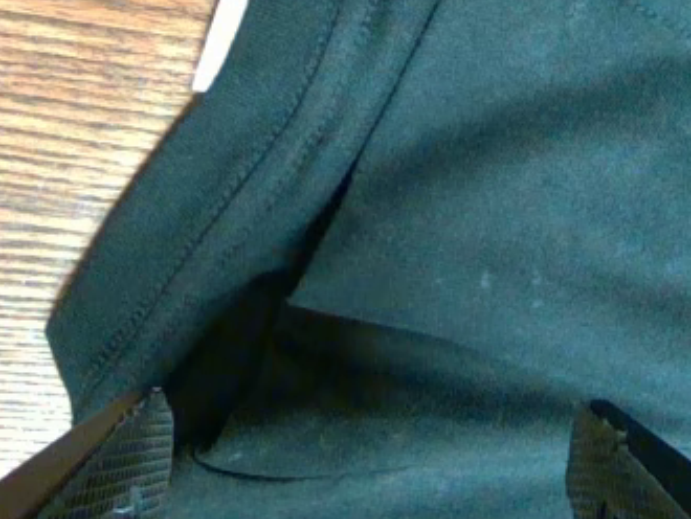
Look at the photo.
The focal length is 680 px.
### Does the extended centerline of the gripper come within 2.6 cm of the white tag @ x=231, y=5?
No

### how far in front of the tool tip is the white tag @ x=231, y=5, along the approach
3.0 in

